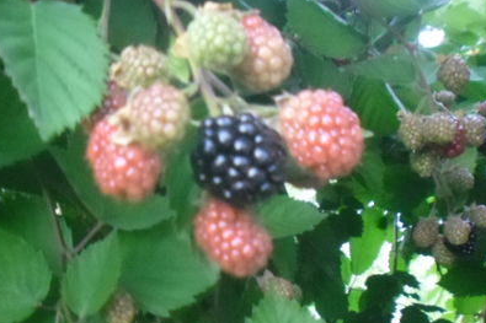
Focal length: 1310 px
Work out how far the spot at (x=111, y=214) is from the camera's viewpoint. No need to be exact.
45 cm

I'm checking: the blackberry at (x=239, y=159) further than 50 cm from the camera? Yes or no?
No

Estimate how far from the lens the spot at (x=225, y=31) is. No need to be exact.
34 cm

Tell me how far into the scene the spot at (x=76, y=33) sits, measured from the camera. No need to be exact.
37 cm

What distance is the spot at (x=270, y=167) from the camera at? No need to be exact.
34 cm

